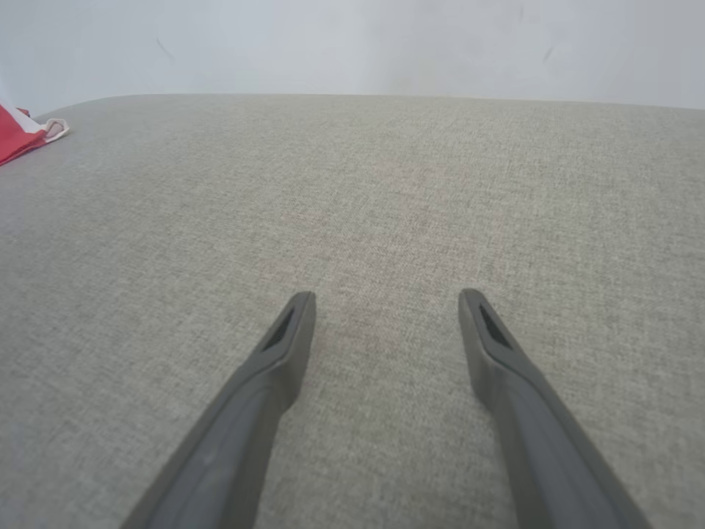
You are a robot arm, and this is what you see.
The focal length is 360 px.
From the look of it, the white wall at pixel (399, 44) is 407 mm from the camera.
As the crow flies, the point at (245, 421) to the white wall at pixel (399, 44) is 445 mm.
Measured from the camera, the closer of the point at (530, 155) and the point at (212, 300) is the point at (212, 300).
For the point at (315, 45) versus the point at (245, 421), the deeper object is the point at (315, 45).
From the point at (212, 300) to the point at (631, 451) it is 121 mm.
The estimated distance from the point at (659, 193) to the point at (315, 45) is 447 mm.
